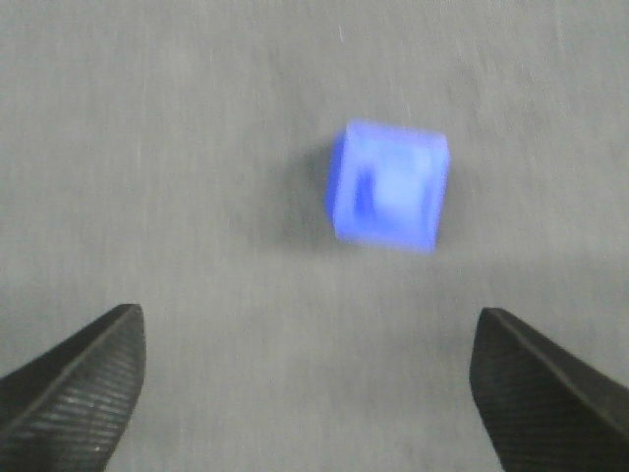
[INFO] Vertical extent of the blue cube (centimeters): 9
